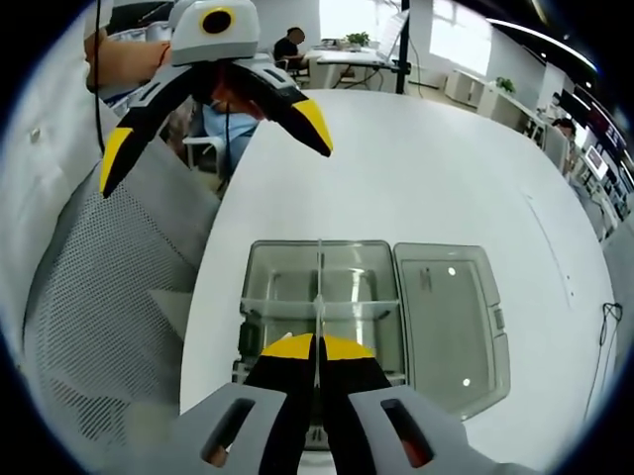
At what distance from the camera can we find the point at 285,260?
0.190m

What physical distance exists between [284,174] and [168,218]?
6.69 inches

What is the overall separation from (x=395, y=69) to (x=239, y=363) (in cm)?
91.1

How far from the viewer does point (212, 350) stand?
0.159 metres

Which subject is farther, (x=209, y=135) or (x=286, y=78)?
(x=209, y=135)

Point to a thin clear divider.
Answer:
(319, 282)

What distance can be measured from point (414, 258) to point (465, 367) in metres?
0.113

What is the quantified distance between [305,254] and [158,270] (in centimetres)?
17.0

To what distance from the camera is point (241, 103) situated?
168mm

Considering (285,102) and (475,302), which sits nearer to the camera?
(285,102)

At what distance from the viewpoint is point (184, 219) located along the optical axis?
0.728 feet

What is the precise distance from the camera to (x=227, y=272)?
0.205 m

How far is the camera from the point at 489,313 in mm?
141

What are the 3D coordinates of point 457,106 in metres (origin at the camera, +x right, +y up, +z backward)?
(2.626, 2.553, -2.659)

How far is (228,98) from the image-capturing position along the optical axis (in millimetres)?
167

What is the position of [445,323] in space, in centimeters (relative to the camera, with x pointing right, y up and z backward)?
(10.9, -6.9, -14.5)

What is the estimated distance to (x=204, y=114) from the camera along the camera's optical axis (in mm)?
803

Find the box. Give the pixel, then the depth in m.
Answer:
(282,282), 0.197 m
